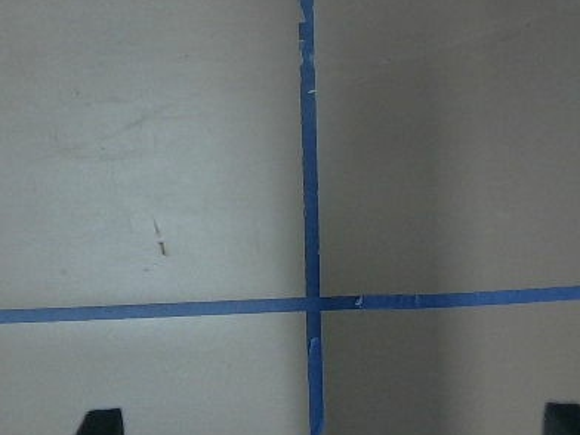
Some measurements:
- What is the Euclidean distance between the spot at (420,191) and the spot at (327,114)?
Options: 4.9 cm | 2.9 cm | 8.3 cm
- 8.3 cm
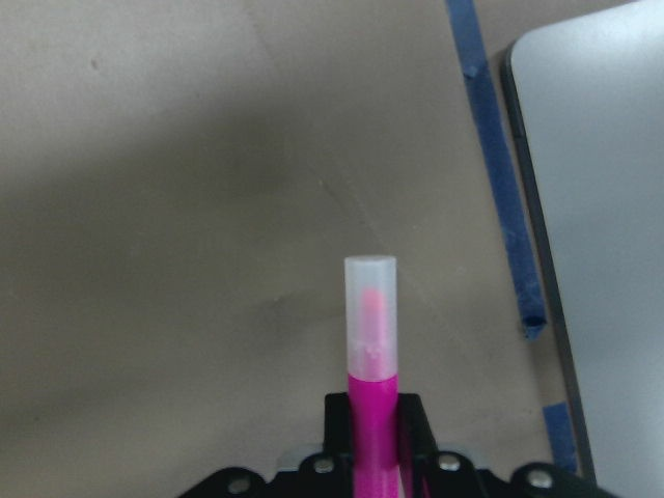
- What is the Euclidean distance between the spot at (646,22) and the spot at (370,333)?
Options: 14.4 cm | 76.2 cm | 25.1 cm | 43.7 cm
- 14.4 cm
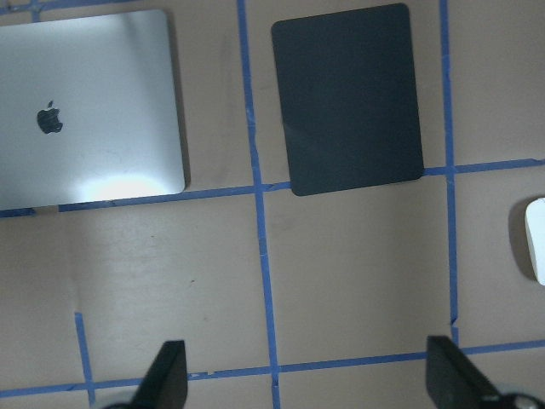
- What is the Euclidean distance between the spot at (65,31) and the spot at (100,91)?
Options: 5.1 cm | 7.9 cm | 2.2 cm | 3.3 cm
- 7.9 cm
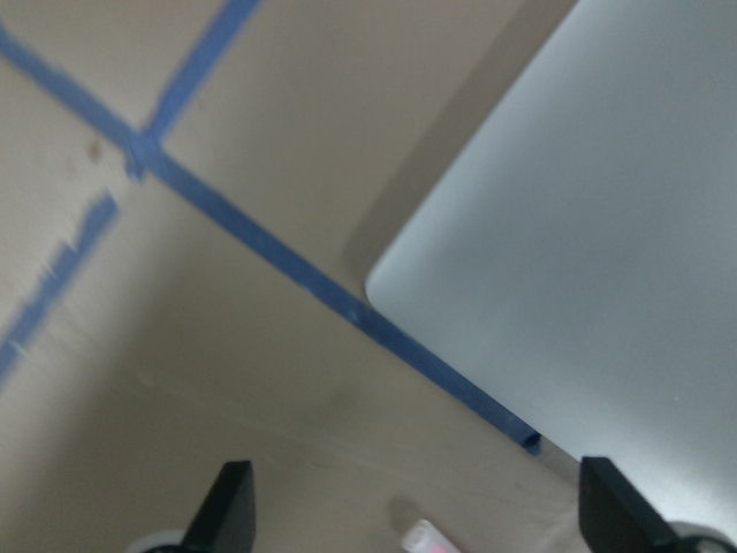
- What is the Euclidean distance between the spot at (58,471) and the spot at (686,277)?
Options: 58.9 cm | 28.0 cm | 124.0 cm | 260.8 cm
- 28.0 cm
